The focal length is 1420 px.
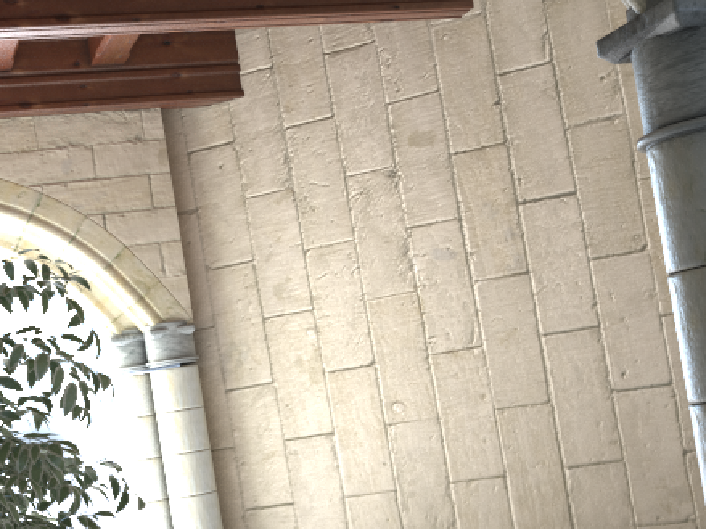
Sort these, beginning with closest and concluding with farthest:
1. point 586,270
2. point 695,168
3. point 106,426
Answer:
point 695,168
point 586,270
point 106,426

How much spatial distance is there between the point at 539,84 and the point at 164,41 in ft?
6.82

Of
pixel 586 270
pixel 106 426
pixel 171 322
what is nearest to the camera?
pixel 586 270

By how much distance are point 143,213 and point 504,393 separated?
2.19 metres

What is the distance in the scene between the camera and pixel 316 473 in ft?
25.3

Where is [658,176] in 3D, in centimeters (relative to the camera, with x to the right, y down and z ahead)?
(53, -15, 247)

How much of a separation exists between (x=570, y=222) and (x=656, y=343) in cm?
75

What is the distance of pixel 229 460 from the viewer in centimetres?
796

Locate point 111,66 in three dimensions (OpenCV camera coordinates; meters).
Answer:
(-1.27, -1.04, 7.75)

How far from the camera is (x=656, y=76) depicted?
2448 mm

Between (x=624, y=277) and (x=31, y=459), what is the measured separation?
447 cm

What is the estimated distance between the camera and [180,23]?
6.40 metres

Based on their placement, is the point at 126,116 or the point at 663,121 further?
the point at 126,116

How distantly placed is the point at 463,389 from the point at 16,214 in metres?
2.51

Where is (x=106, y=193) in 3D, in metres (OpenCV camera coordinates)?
(-1.31, -0.37, 7.78)

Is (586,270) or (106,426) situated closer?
(586,270)

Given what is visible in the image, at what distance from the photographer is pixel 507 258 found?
286 inches

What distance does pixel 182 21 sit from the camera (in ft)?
20.9

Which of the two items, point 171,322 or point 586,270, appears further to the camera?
point 171,322

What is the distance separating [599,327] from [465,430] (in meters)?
0.90

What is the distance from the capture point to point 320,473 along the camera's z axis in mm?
7712

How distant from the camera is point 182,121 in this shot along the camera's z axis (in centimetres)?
813

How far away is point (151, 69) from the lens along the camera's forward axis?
25.7 ft
